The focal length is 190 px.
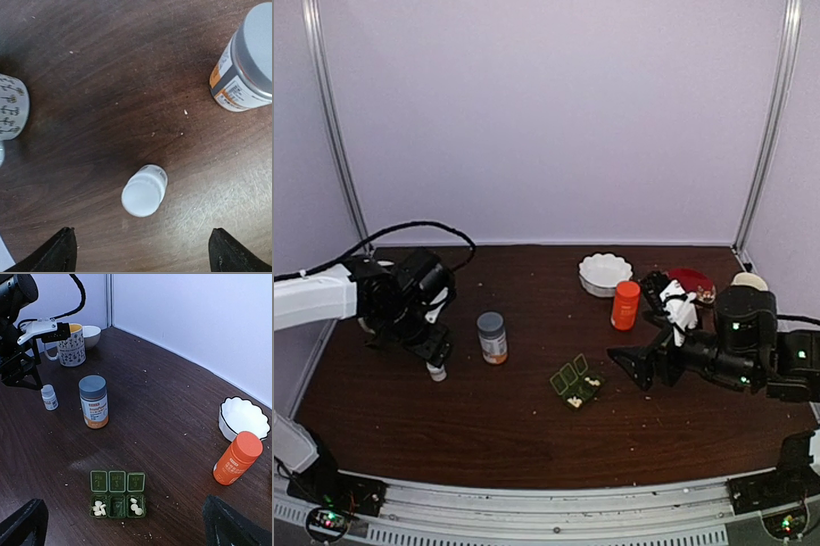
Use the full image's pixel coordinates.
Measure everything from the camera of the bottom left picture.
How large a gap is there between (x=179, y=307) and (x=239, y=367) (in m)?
0.285

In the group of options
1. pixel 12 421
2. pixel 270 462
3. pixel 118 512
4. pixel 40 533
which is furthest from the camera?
pixel 12 421

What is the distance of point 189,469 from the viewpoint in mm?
354

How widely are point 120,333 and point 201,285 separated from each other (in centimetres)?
40.5

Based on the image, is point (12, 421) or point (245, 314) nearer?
point (12, 421)

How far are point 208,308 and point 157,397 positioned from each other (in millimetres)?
339

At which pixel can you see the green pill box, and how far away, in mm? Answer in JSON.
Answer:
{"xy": [117, 506], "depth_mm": 287}

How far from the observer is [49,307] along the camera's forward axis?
625 mm

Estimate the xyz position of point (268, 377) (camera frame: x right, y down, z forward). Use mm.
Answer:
(409, -96, 489)

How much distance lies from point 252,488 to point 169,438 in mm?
211

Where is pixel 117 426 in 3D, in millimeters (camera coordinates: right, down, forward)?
(-40, 37, 420)

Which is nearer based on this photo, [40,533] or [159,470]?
[40,533]

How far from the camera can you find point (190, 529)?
270mm

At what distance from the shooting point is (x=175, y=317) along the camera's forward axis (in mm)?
628

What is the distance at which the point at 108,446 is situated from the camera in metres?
0.382

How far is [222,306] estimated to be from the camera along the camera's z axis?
48.8cm

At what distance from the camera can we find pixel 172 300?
60.0 cm

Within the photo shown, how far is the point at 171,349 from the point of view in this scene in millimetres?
717
